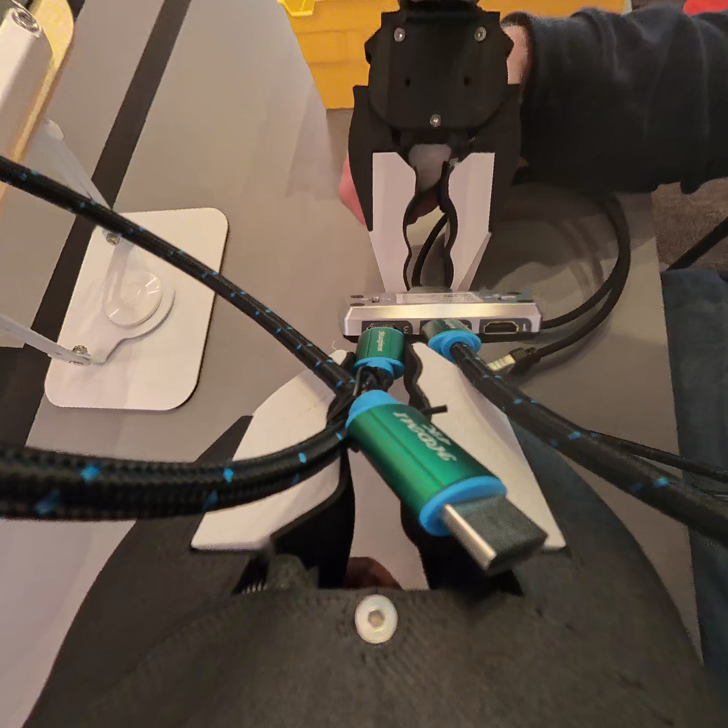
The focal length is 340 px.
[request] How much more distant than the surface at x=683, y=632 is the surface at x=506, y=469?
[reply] 28 mm.
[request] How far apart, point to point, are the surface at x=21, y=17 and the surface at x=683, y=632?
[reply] 402 mm.
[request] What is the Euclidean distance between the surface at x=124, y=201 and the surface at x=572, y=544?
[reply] 539 mm.
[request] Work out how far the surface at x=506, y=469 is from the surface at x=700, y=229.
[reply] 1389 mm.
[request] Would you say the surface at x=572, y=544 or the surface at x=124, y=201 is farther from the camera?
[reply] The surface at x=124, y=201.
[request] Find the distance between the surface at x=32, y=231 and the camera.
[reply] 443 mm.
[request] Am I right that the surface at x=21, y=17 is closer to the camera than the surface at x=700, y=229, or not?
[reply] Yes.
